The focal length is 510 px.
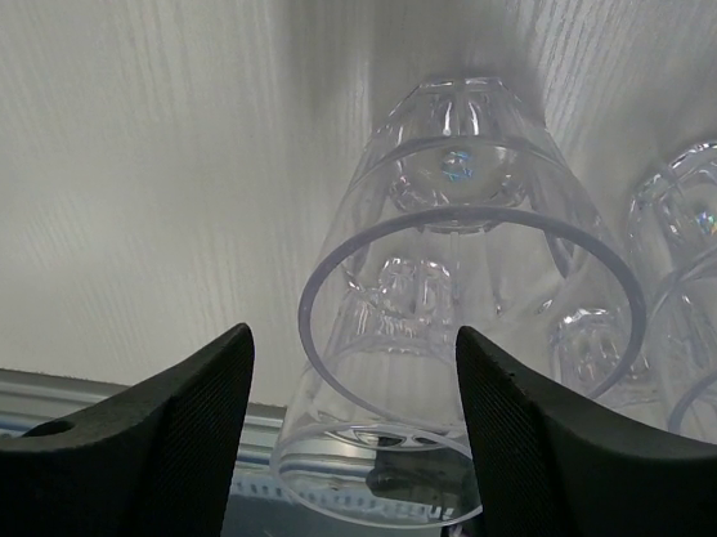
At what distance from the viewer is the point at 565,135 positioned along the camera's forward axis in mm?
178

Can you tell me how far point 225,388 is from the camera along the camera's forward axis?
0.118 meters

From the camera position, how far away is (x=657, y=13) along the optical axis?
0.149m

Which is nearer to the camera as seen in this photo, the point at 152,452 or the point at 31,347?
the point at 152,452

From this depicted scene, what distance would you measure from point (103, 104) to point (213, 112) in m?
0.043

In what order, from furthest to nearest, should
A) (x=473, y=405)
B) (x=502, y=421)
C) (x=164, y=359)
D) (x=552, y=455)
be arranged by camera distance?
(x=164, y=359) → (x=473, y=405) → (x=502, y=421) → (x=552, y=455)

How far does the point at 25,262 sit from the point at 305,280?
0.146 m

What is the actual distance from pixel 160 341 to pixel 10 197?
0.349 feet

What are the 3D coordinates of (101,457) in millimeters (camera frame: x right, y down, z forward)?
(-32, 24, 62)

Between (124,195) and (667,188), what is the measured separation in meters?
0.220

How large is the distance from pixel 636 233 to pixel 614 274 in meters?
0.019

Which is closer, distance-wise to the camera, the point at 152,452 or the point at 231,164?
the point at 152,452

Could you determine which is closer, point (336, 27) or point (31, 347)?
point (336, 27)

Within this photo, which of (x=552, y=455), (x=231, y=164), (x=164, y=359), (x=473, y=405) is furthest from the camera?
(x=164, y=359)

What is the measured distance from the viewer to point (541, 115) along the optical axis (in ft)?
0.570

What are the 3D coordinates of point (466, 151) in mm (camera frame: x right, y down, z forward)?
(38, -41, 176)

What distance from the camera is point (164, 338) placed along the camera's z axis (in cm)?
28.6

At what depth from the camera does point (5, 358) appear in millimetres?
323

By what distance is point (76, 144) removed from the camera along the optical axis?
0.668 ft

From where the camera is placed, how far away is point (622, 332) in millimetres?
229

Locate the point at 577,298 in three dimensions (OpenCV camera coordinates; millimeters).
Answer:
(100, 14, 228)

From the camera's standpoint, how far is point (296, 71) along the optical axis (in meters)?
0.173

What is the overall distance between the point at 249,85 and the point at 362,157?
0.048 meters
